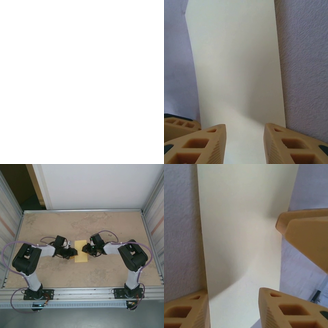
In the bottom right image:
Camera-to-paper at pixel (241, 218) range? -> 9.5 centimetres.
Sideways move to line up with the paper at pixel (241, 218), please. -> Right by 0.5 centimetres.
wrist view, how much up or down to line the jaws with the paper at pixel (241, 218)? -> Up by 4.3 centimetres.
